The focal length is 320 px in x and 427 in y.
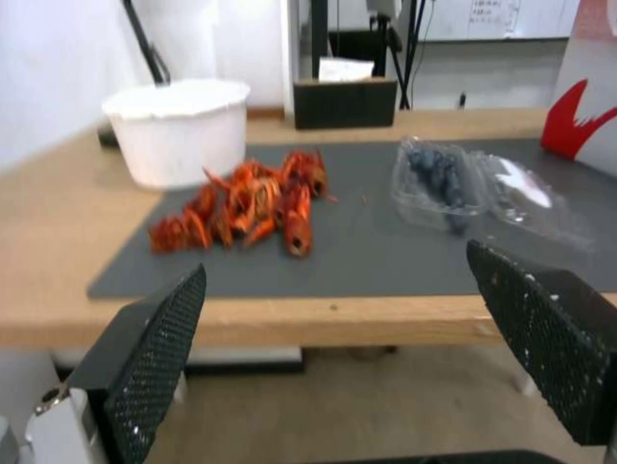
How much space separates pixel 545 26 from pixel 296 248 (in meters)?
3.10

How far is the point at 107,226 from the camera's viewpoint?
1.341 feet

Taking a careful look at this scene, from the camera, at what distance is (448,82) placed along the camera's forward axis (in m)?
2.81

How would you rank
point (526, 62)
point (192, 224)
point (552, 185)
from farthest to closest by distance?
1. point (526, 62)
2. point (552, 185)
3. point (192, 224)

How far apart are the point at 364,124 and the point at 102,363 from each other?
69.8 cm

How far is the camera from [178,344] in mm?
98

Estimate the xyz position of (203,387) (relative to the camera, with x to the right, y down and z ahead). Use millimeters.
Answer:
(-401, 446, 1192)

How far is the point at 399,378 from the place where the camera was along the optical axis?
3.934ft

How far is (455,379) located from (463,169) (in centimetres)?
97.1

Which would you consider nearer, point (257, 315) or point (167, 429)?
point (257, 315)

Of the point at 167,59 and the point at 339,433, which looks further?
the point at 339,433

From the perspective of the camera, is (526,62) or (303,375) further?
(526,62)

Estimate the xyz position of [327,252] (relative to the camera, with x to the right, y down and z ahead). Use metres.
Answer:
(0.021, 0.017, 0.343)

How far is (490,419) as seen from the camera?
108.1cm

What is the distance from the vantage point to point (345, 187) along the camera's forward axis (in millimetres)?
469

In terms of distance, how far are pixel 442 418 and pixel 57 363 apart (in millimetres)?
1474

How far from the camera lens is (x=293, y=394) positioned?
1159 mm

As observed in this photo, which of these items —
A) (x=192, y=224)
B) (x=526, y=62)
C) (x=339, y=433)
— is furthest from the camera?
(x=526, y=62)

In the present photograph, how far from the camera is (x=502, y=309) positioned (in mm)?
99

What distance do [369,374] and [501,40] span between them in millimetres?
2419

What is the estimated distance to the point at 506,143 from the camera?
2.002 feet

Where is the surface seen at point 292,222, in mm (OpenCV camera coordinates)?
(-17, -7, 338)

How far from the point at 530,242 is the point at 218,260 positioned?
0.34m
